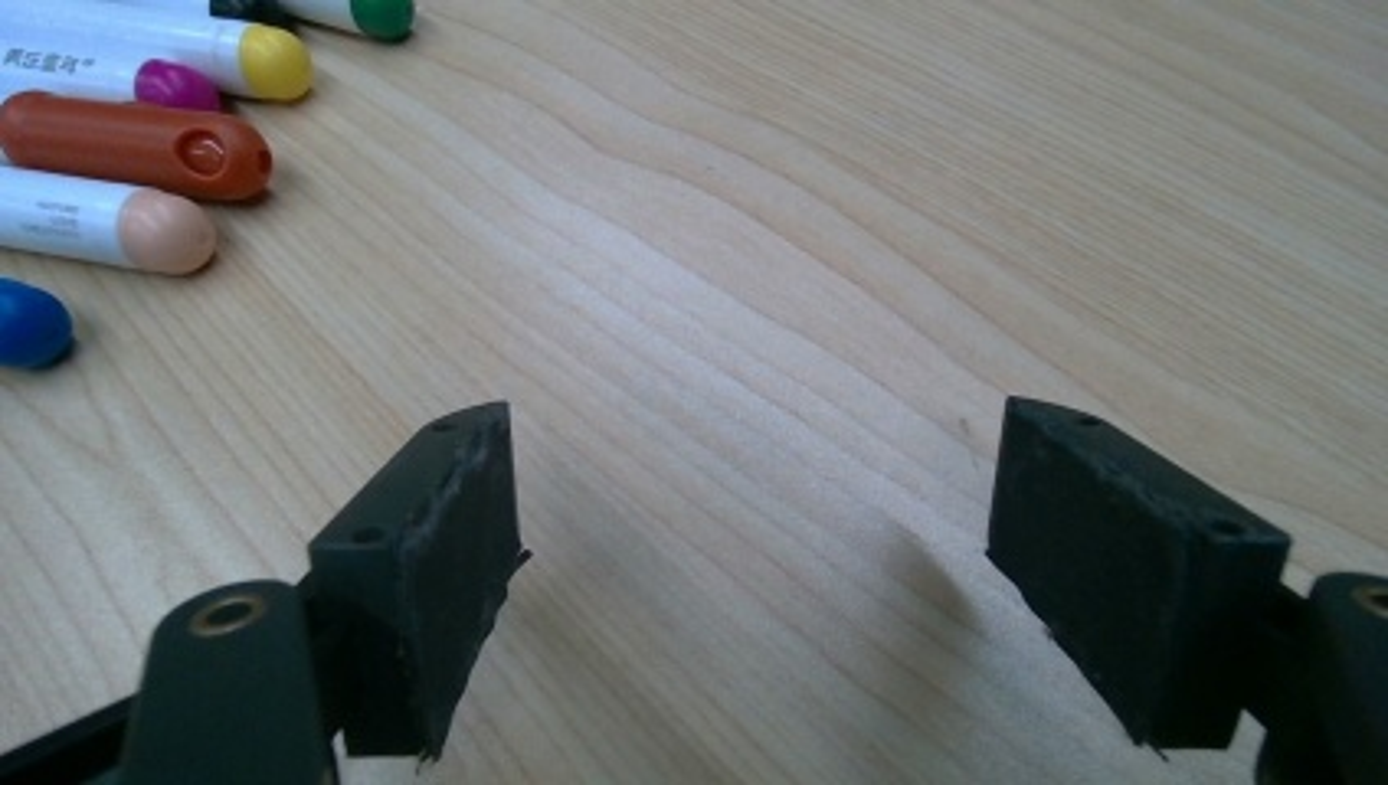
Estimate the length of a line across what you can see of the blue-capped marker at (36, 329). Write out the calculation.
Actual span: about 1.4 cm
Edges: (36, 289), (36, 367)
Span in pixels = 367 - 289 = 78 px
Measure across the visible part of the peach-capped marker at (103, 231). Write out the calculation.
Actual span: about 1.4 cm
Edges: (99, 263), (111, 186)
Span in pixels = sqrt((111 - 99)^2 + (263 - 186)^2) = 78 px
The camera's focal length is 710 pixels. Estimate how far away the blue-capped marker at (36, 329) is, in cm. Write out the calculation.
Distance = focal length * actual span / span in pixels = 710 * 1.4 / 78 = 12.7 cm
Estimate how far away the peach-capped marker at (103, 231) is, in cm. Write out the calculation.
Distance = focal length * actual span / span in pixels = 710 * 1.4 / 78 = 12.7 cm
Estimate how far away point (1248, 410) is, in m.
0.128
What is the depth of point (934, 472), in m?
0.121
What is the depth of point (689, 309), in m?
0.136
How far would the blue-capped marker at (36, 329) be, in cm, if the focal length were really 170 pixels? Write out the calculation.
Distance = focal length * actual span / span in pixels = 170 * 1.4 / 78 = 3.1 cm
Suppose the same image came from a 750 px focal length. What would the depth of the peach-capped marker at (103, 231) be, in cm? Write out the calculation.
Distance = focal length * actual span / span in pixels = 750 * 1.4 / 78 = 13.5 cm
